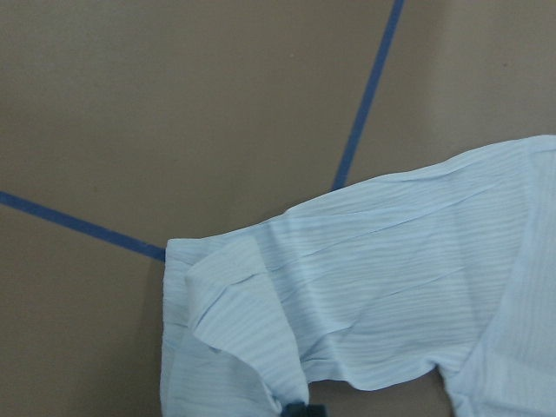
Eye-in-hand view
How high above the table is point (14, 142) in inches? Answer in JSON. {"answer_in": 0.0}
